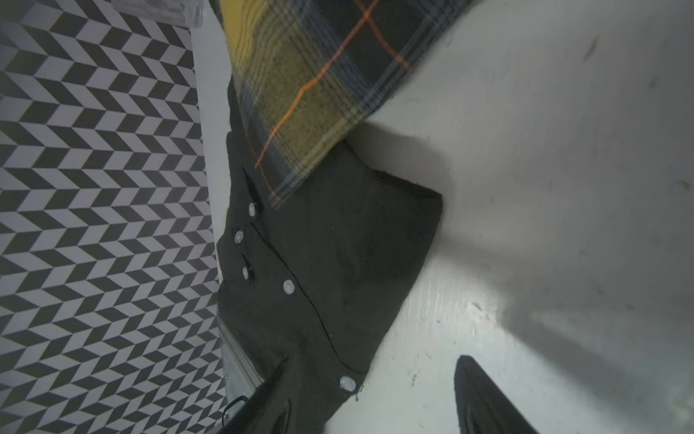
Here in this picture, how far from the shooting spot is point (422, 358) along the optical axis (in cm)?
13.3

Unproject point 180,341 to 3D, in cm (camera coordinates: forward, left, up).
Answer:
(48.6, 34.0, -23.0)

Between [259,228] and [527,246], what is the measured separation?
193 mm

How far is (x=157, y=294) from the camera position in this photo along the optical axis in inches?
17.12

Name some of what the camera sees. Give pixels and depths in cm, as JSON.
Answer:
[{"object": "black cloth", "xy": [330, 263], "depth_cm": 15.0}]

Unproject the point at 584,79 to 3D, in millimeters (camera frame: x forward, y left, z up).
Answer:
(73, -71, 39)

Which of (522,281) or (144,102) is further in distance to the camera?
(144,102)

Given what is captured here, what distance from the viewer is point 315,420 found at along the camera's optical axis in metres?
0.205

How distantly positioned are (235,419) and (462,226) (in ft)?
0.324

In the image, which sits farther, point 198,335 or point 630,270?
point 198,335

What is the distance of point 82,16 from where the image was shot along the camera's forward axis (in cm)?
30.3

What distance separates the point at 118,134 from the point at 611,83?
0.500 metres

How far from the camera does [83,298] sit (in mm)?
366

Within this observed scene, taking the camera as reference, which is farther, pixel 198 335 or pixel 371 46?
pixel 198 335

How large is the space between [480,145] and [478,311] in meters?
0.066

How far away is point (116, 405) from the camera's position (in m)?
0.440

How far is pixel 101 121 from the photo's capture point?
334 mm

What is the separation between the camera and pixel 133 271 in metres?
0.401
